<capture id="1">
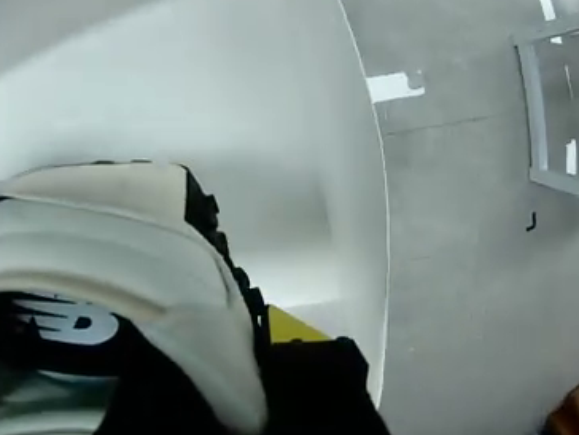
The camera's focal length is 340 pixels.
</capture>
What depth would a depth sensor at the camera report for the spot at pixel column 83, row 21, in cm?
21.9 centimeters.
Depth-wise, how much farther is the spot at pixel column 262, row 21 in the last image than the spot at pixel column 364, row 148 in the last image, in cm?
9.8 centimeters.
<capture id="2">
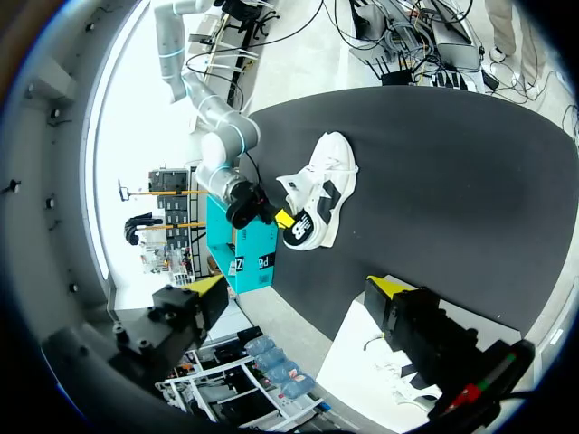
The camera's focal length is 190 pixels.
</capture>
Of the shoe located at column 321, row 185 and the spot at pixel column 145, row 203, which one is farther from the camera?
The spot at pixel column 145, row 203.
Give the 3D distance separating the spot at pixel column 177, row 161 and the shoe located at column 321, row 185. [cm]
308.2 centimeters.
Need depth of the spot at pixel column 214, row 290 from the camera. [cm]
8.7 centimeters.
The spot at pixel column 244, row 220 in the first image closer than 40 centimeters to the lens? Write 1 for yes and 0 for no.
1
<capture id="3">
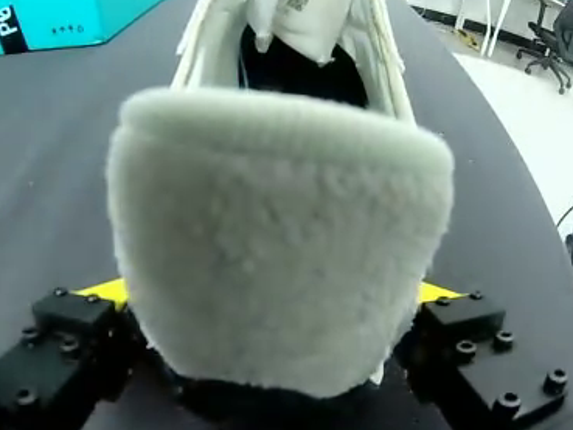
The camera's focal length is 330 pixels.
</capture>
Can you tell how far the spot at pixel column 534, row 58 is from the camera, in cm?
235.7 centimeters.
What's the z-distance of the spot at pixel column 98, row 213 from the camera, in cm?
15.5 centimeters.
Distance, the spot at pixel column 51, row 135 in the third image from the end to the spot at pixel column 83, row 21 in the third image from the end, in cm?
11.7 centimeters.
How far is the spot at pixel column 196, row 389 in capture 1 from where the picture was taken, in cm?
6.9 centimeters.
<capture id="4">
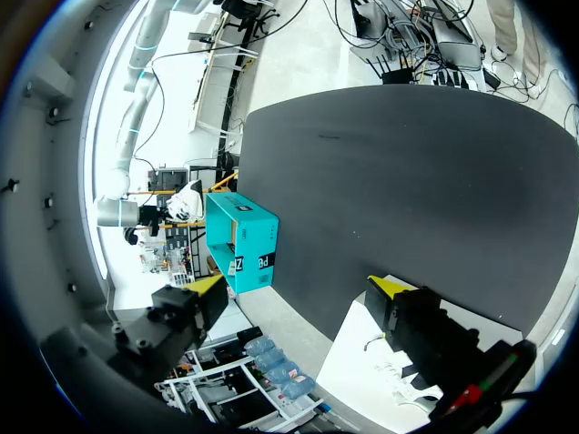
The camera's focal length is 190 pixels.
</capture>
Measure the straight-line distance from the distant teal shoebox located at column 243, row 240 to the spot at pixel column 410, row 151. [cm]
51.8 centimeters.
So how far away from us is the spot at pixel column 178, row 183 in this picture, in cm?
251.6 centimeters.
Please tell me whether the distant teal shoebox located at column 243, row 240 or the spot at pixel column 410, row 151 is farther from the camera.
The distant teal shoebox located at column 243, row 240.
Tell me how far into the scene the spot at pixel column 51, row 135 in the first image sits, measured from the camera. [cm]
26.0 centimeters.
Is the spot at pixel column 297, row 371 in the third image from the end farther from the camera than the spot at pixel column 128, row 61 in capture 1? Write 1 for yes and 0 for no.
1
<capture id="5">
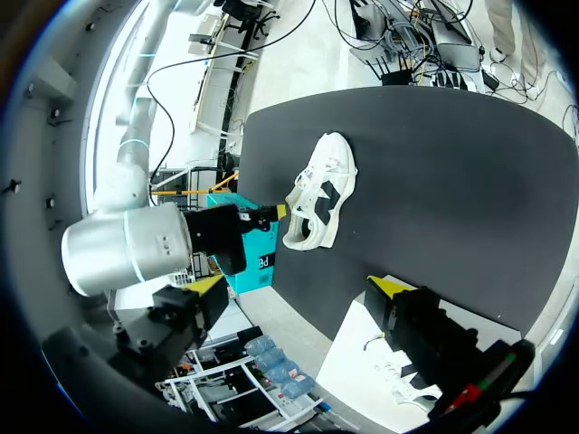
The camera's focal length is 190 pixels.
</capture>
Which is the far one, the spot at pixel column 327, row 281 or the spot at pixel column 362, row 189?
The spot at pixel column 327, row 281.
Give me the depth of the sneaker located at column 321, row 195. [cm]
41.1 centimeters.
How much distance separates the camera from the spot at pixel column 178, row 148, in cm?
259.2 centimeters.
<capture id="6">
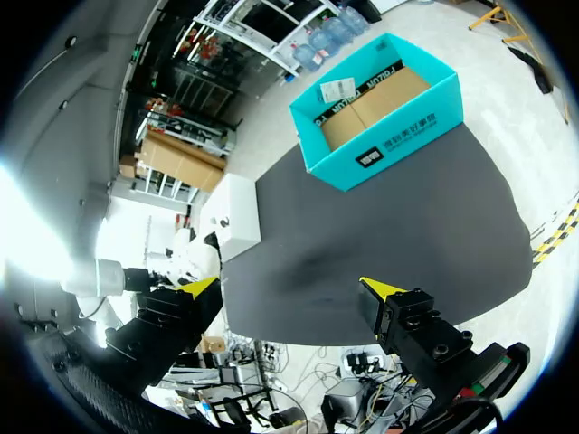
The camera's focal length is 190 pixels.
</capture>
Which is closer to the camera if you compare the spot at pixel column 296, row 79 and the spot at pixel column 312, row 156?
The spot at pixel column 312, row 156.
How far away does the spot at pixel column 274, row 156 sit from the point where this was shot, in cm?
228.5 centimeters.
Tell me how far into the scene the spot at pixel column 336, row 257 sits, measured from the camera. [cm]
49.7 centimeters.
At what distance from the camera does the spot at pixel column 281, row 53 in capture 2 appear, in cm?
185.6 centimeters.
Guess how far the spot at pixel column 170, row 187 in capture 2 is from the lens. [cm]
240.5 centimeters.
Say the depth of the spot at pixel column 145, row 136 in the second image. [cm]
216.1 centimeters.
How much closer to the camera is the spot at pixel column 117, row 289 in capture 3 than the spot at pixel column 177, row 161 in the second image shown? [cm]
255.8 centimeters.
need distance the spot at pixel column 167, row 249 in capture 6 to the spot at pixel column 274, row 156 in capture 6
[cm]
255.6 centimeters.
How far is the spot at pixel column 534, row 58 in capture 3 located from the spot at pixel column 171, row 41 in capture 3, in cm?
366.3 centimeters.
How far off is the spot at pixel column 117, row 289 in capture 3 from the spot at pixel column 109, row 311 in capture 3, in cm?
1.6 centimeters.
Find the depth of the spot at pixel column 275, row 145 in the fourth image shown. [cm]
64.4 centimeters.
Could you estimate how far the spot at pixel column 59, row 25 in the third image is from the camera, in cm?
26.0 centimeters.
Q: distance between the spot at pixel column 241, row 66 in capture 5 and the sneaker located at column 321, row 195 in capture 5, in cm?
373.5 centimeters.
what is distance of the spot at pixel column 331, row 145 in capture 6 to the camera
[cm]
57.2 centimeters.
